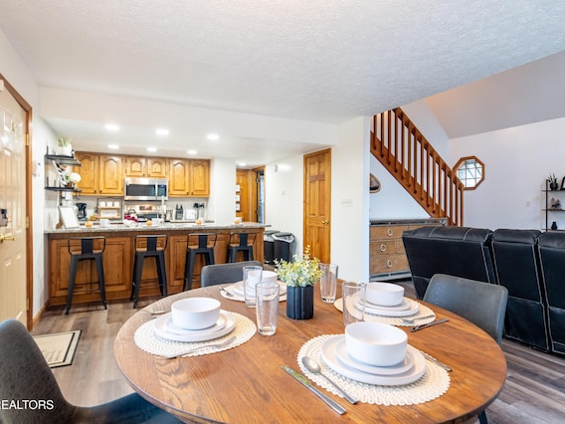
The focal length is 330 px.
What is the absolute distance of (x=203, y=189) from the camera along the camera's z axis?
6907 mm

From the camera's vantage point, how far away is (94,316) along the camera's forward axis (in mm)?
3541

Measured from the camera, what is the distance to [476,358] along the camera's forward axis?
0.97 meters

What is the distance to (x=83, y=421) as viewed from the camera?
1.10 metres

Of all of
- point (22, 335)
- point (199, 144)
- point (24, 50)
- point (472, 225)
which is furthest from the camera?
point (472, 225)

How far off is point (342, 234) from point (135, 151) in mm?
3962

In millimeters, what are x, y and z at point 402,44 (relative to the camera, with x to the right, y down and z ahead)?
(941, -1316, 2610)

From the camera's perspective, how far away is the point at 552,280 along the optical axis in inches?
92.3

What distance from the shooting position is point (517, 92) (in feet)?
20.8

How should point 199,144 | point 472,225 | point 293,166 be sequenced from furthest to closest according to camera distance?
point 472,225 → point 293,166 → point 199,144

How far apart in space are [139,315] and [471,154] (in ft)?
26.9

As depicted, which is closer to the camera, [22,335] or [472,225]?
[22,335]

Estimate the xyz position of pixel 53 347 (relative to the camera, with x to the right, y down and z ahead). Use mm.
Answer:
(-1887, 1117, 2746)

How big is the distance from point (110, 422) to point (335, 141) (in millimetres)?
4657

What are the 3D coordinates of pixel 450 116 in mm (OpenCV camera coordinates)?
(3759, -2132, 7457)

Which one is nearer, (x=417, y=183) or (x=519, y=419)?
(x=519, y=419)

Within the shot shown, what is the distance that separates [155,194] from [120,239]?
8.57 feet

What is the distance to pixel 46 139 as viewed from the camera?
3871 mm

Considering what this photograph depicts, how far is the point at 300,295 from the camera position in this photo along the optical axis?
1266 mm

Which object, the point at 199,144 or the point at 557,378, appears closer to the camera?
the point at 557,378

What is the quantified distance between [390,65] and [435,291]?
7.10 ft

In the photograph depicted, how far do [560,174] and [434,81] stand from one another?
4.78 meters

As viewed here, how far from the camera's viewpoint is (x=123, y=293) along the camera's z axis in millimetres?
4170
